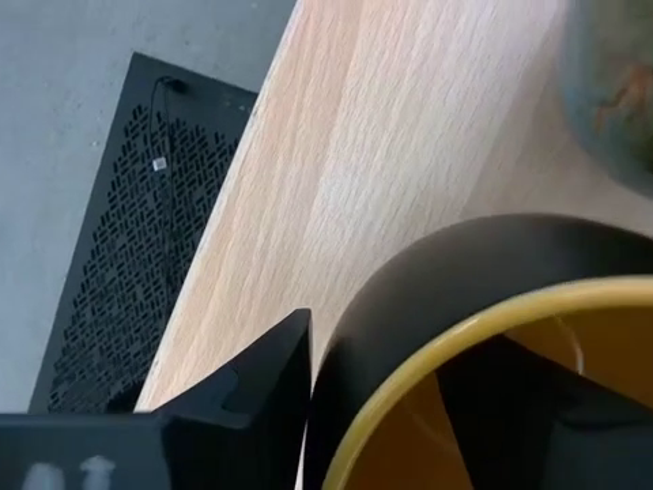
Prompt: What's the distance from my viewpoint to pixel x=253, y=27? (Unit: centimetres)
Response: 118.5 cm

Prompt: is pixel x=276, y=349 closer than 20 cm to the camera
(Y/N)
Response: Y

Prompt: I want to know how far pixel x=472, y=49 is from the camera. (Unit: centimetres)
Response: 14.9 cm

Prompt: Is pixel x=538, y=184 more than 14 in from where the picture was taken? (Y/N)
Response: N

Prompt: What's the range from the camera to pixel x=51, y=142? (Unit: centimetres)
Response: 131.4 cm

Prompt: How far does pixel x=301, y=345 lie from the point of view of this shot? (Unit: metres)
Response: 0.085 m

